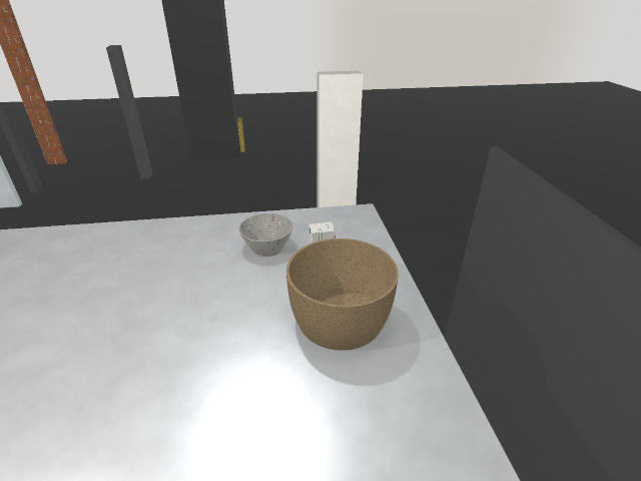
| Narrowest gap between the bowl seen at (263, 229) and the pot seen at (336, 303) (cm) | 13 cm |
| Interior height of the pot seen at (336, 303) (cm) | 11 cm |
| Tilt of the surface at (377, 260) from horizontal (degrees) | 88° |
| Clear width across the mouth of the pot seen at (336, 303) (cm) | 19 cm |
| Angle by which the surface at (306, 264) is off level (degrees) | 86° |
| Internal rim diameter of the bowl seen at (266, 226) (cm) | 12 cm |
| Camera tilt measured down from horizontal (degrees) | 34° |
